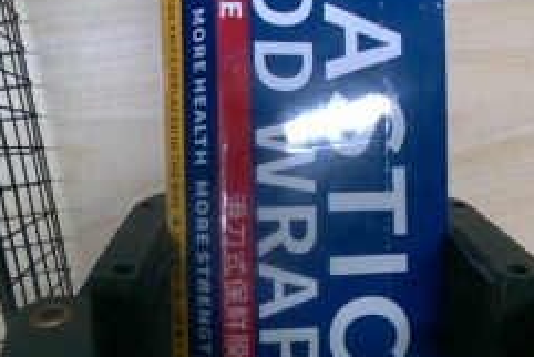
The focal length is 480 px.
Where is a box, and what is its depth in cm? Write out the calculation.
Position in the image: (304, 43)
Opposite edges: (170, 198), (447, 194)
Size in pixels = sqrt((447 - 170)^2 + (198 - 194)^2) = 277 px
Real size: about 4.8 cm
Depth = focal length * real size / size in pixels = 480 * 4.8 / 277 = 8.3 cm
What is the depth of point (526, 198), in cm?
23.9
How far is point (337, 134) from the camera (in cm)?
8.2
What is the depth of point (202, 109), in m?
0.081
